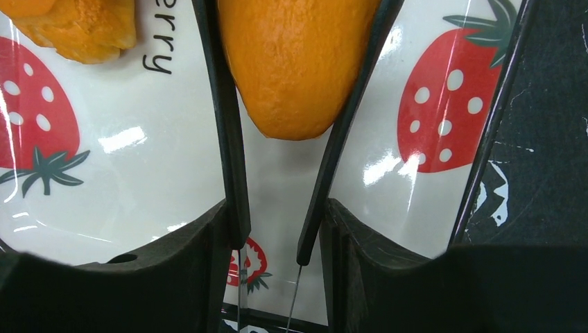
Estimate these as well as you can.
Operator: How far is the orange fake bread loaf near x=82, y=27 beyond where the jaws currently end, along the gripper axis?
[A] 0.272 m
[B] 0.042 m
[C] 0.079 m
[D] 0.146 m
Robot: [B] 0.042 m
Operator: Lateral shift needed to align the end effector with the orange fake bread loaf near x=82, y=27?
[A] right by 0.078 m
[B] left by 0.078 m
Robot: [B] left by 0.078 m
